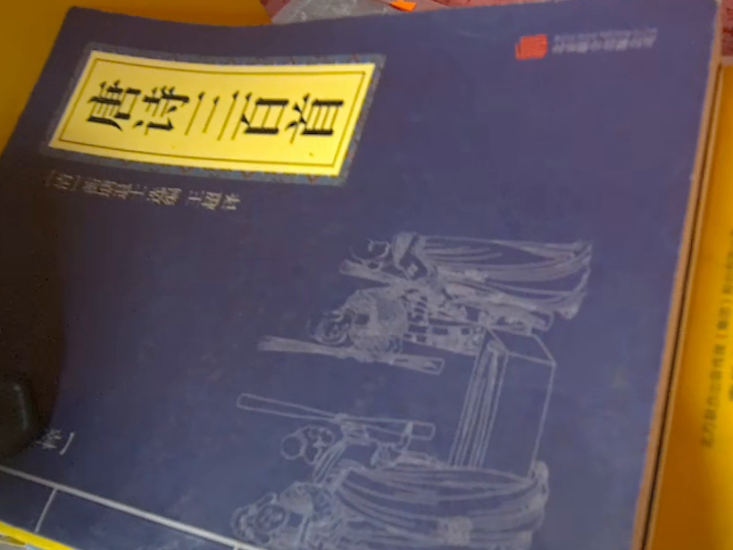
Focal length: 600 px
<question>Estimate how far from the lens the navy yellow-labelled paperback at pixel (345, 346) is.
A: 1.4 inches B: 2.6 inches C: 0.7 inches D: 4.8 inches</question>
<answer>D: 4.8 inches</answer>
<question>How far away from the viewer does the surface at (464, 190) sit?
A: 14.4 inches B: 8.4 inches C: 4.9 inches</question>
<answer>C: 4.9 inches</answer>
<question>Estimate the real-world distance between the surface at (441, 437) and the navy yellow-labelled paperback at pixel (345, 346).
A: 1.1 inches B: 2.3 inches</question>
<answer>A: 1.1 inches</answer>
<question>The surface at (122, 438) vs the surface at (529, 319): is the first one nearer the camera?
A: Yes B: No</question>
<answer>B: No</answer>
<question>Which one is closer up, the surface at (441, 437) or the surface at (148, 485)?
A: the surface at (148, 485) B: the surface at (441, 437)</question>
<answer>B: the surface at (441, 437)</answer>
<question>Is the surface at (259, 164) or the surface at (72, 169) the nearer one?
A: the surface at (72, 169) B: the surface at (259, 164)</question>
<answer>B: the surface at (259, 164)</answer>
